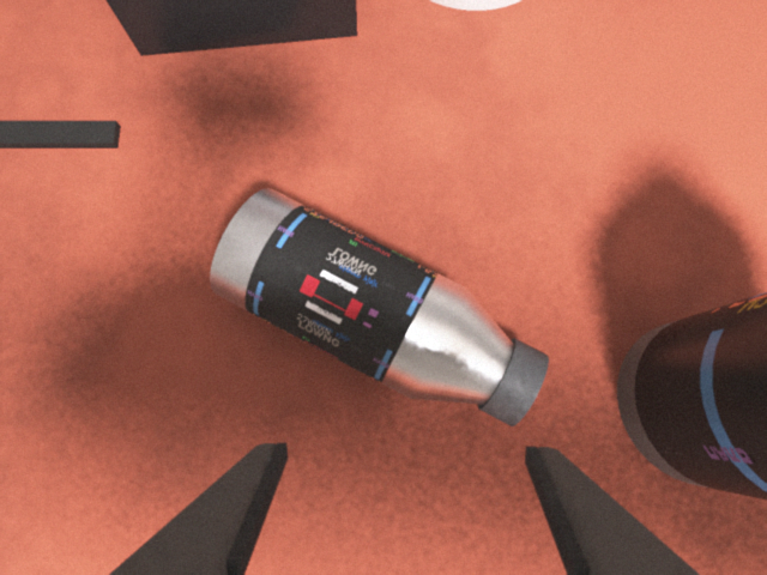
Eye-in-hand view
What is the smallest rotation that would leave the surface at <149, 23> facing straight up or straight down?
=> 90°
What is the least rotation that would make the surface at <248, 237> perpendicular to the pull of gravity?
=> 6°
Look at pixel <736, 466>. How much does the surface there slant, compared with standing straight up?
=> 0°
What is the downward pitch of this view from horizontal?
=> 76°
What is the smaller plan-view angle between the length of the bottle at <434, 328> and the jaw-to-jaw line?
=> 27°
